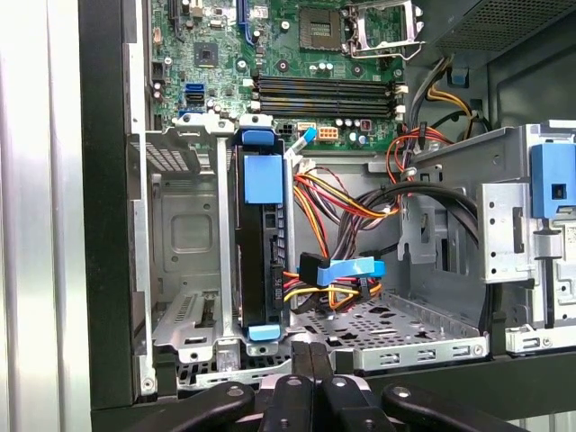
The surface at (492, 35) has a depth from the camera of 32 centimeters.
In this image, the depth of the surface at (0, 308) is roughly 31 centimeters.
For the surface at (203, 230) versus the surface at (391, 329), closer to the camera is the surface at (391, 329).
